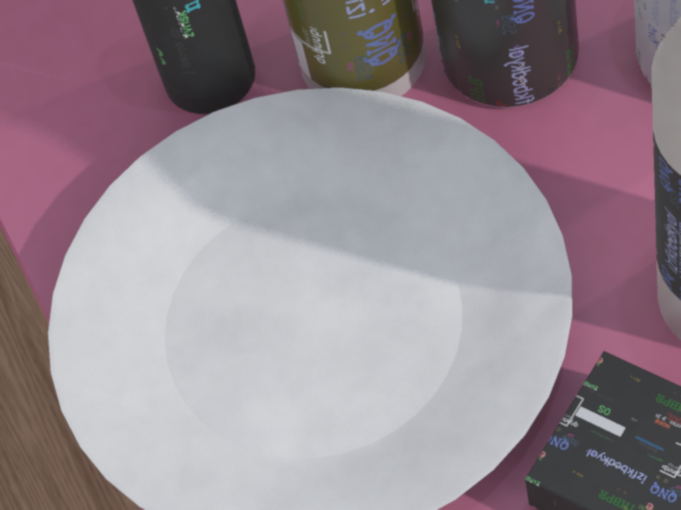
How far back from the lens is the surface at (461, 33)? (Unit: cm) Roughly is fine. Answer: 108 cm
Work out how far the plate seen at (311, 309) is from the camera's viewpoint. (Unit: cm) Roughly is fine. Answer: 108 cm
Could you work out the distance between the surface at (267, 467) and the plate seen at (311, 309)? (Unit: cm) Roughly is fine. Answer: 9 cm
